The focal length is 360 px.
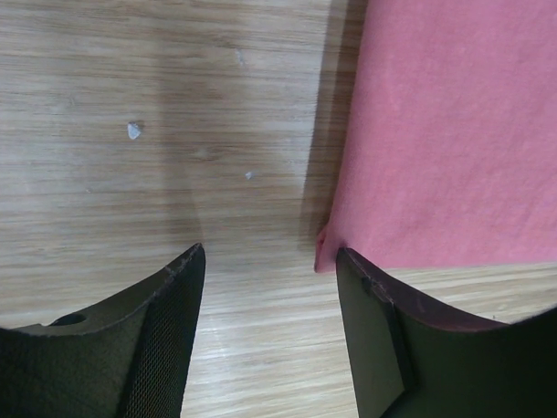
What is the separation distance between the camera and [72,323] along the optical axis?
73mm

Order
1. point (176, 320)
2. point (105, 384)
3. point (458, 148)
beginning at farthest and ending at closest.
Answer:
point (458, 148), point (176, 320), point (105, 384)

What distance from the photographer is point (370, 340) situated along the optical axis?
10.0 centimetres

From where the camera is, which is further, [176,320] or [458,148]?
[458,148]

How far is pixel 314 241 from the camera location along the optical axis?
165mm

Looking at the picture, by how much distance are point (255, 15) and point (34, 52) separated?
7.1cm

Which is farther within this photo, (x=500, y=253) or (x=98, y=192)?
(x=500, y=253)

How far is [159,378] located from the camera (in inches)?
3.54

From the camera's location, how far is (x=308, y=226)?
161mm

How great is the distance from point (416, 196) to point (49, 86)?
0.480ft

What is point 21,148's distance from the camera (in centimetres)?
12.0

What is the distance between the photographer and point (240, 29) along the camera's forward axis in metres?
0.122

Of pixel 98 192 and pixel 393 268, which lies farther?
pixel 393 268

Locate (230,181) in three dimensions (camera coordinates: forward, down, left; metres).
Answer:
(0.143, -0.011, 0.019)

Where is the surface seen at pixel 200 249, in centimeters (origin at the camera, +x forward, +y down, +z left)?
(14.4, 1.6, 3.1)

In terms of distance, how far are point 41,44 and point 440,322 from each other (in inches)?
5.32

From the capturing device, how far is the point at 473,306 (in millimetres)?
212

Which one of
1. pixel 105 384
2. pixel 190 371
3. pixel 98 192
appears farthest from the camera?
pixel 190 371

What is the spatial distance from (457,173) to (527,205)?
0.048 metres

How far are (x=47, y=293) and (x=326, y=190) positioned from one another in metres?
0.122

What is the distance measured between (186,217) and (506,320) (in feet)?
0.694

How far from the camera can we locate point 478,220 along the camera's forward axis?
17.1 centimetres

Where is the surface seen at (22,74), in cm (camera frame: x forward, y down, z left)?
(11.2, -4.2, 8.0)
